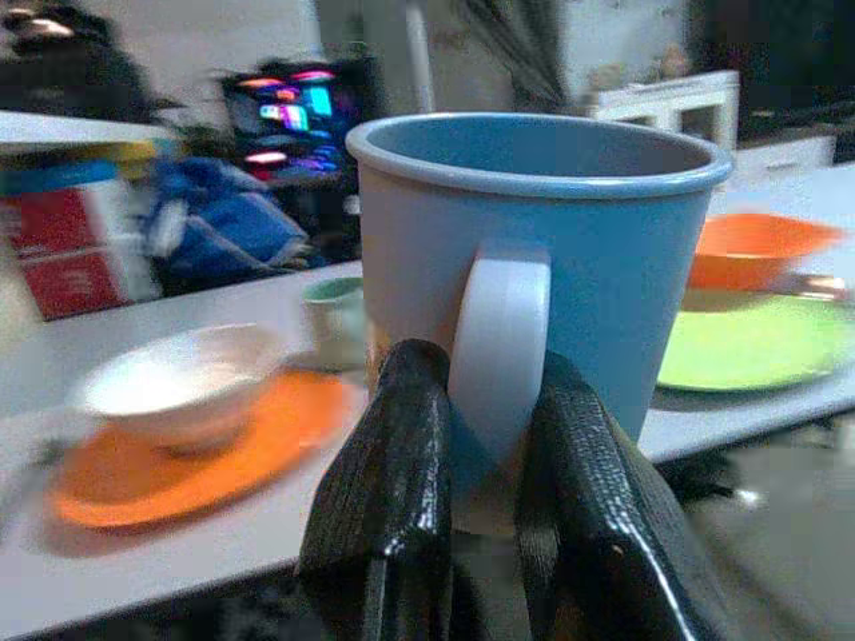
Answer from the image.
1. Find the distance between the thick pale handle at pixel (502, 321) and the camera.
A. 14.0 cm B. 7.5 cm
B.
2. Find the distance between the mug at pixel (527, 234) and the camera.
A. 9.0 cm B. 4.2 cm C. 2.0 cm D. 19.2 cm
A.
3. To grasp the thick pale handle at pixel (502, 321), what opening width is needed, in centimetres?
1.2 cm.
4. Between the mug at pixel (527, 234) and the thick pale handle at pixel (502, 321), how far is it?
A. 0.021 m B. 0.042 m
A.
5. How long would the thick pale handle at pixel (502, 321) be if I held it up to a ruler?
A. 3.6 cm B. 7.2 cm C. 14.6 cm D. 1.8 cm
A.
